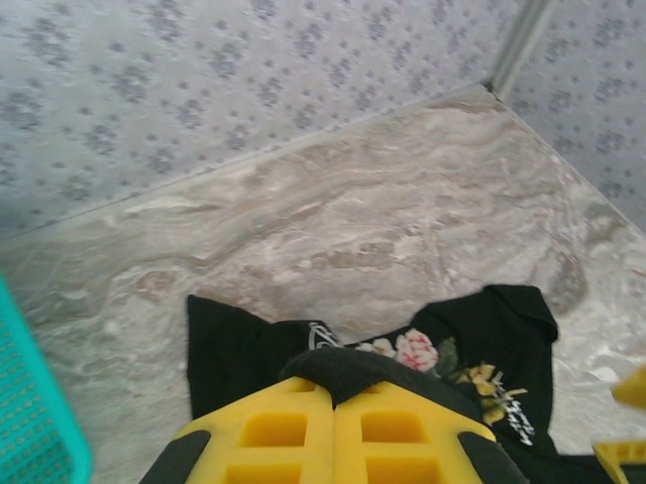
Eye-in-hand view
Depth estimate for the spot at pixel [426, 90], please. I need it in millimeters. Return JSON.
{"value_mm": 739}
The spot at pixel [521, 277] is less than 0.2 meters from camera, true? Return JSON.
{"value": false}
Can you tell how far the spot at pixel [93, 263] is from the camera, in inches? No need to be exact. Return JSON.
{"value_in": 20}
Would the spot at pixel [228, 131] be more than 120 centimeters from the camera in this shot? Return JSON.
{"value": false}
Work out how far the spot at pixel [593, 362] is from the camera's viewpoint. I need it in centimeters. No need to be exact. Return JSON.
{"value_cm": 50}
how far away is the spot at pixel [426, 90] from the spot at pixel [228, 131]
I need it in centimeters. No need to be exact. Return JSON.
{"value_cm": 39}
